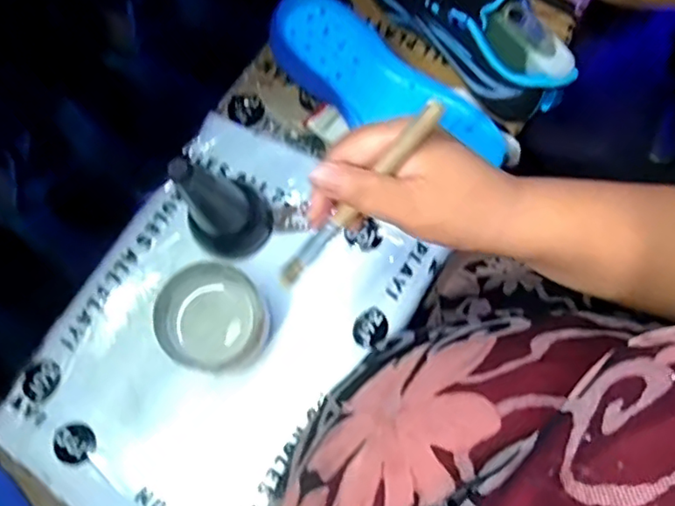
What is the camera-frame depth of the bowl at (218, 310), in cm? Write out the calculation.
Opposite edges: (152, 316), (269, 316)
Actual span across the line of sight ≈ 9.3 cm
Span in pixels = 269 − 152 = 117 px
Focal length ≈ 590 px
Distance = focal length × actual span ÷ span in pixels = 590 × 9.3 ÷ 117 = 46.9 cm
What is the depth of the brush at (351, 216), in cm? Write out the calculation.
Opposite edges: (443, 105), (285, 286)
Actual span across the line of sight ≈ 13.8 cm
Span in pixels = √((443 − 285)² + (286 − 105)²) = 240 px
Distance = focal length × actual span ÷ span in pixels = 590 × 13.8 ÷ 240 = 33.9 cm
